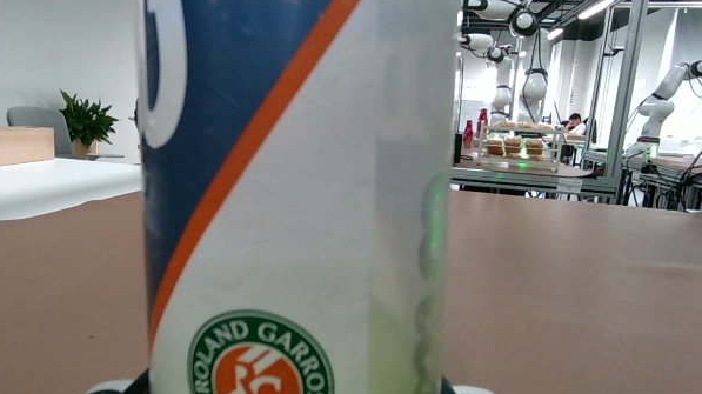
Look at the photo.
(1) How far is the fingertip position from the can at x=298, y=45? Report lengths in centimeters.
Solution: 12.3 cm
